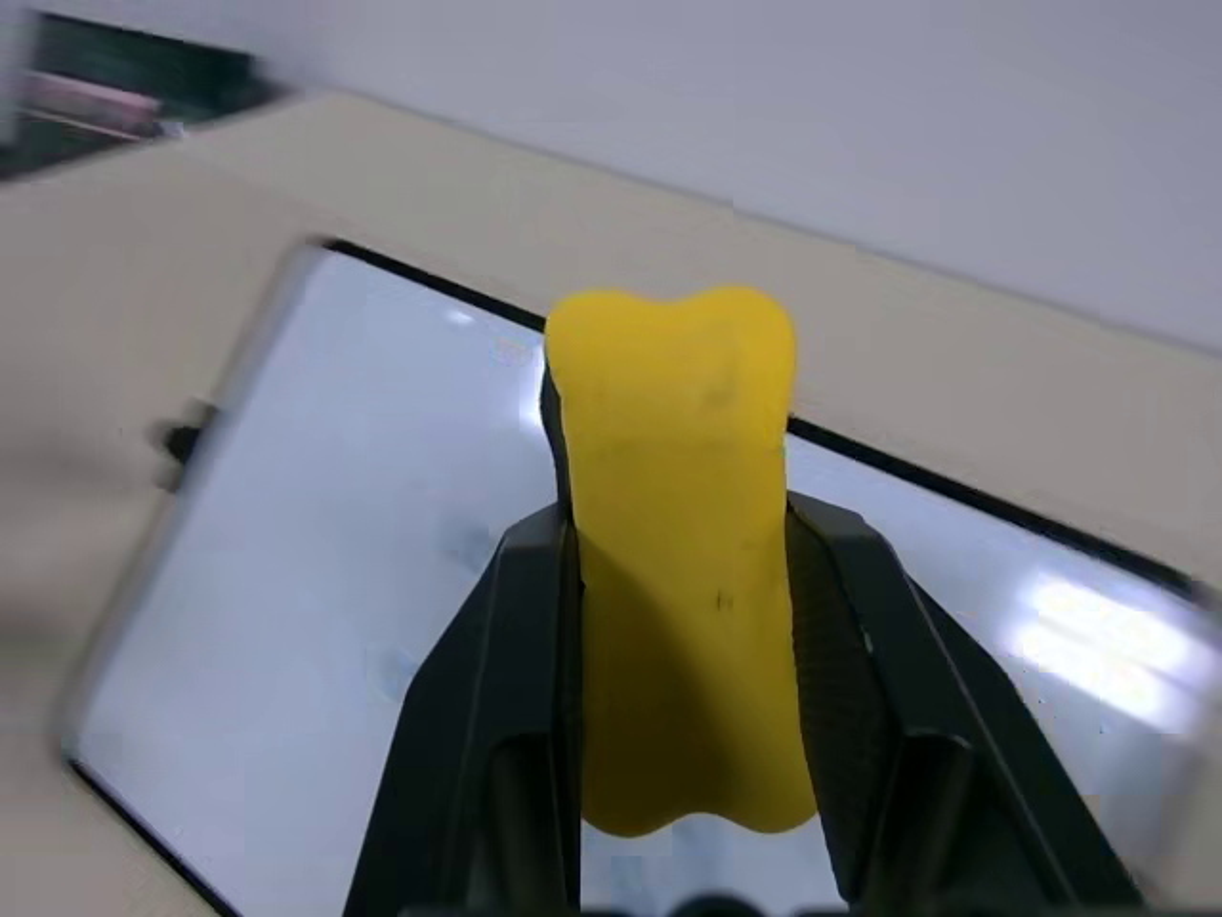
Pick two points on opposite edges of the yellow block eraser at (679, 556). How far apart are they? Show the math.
True size ~ 6.4 cm
Edge pixels: (668, 301), (691, 812)
Size in pixels = sqrt((691 - 668)**2 + (812 - 301)**2) = 512 px
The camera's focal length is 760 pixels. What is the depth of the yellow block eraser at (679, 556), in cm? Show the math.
Distance from the camera = focal length * true size / size in pixels = 760 * 6.4 / 512 = 9.5 cm
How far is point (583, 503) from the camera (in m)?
0.091
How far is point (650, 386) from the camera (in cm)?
9.3
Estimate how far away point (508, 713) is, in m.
0.063
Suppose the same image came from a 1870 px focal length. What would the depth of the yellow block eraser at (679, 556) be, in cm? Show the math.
Distance from the camera = focal length * true size / size in pixels = 1870 * 6.4 / 512 = 23.4 cm
